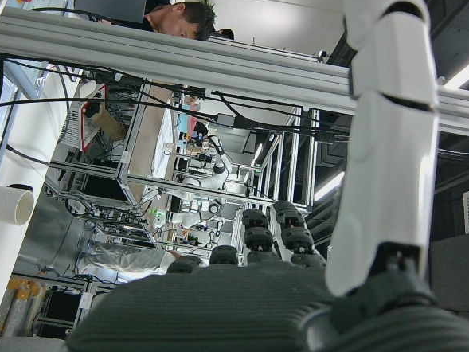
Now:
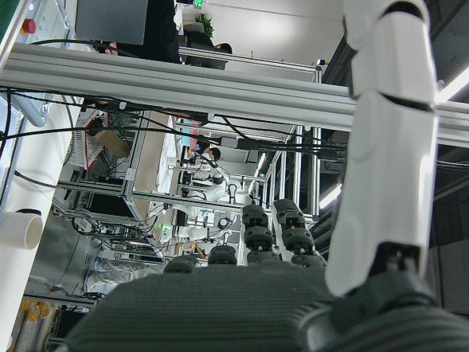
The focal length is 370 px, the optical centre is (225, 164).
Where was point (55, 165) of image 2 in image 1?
[48, 141]
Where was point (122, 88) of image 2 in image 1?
[117, 59]
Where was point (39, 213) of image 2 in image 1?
[30, 188]
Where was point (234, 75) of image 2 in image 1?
[234, 50]
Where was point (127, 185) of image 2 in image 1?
[122, 168]
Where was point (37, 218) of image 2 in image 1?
[28, 194]
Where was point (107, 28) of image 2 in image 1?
[106, 4]
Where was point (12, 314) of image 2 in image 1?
[0, 289]
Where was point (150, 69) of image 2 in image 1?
[148, 41]
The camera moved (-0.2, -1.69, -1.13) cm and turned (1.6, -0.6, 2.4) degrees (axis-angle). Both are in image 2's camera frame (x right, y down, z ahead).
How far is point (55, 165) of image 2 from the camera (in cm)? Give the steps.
In image 1: (48, 141)
Lens distortion: small
With the camera's turn undone = (48, 141) rotated by (-1.6, 0.6, -2.4) degrees = (52, 159)
Parallax in y = 159 - 165 = -6 px, too small to triangulate
Depth: about 114.8 cm
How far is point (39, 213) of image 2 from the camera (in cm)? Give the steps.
In image 1: (30, 188)
Lens distortion: small
With the camera's turn undone = (30, 188) rotated by (-1.6, 0.6, -2.4) degrees = (36, 206)
Parallax in y = 206 - 213 = -7 px, too small to triangulate
Depth: about 96.0 cm
